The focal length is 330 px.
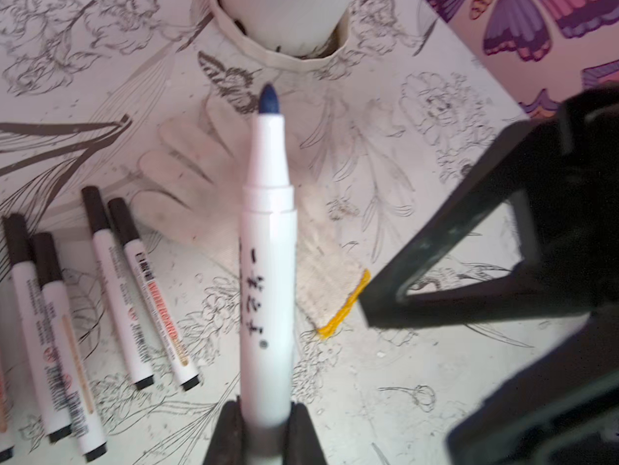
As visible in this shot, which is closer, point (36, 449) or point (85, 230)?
point (36, 449)

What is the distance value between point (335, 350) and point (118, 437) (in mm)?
164

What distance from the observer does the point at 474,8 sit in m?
0.509

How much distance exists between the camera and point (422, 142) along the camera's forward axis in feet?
1.308

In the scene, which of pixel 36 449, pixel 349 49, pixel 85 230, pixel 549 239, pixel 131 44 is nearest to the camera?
pixel 549 239

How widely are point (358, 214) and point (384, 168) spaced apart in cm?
6.5

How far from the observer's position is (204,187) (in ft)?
0.888

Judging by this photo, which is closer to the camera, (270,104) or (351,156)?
(270,104)

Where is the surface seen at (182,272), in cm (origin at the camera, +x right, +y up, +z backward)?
(-9.9, -2.9, -24.5)

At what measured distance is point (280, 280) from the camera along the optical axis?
7.5 cm

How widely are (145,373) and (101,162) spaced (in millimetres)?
155

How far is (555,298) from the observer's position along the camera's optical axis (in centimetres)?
12.9

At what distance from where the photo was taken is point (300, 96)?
0.349 m

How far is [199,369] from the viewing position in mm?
228

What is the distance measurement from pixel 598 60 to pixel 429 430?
18.34 inches

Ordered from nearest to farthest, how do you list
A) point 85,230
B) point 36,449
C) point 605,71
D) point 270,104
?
point 270,104 < point 36,449 < point 85,230 < point 605,71

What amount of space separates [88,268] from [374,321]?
0.673ft

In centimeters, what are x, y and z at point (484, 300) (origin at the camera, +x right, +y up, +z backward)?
(6.1, -2.2, -12.7)

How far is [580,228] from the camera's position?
0.403 feet

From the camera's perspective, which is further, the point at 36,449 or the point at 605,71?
the point at 605,71

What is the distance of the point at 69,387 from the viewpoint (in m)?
0.183

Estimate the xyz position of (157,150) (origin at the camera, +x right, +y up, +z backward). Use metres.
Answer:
(-0.129, 0.065, -0.264)

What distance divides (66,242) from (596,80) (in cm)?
61.6
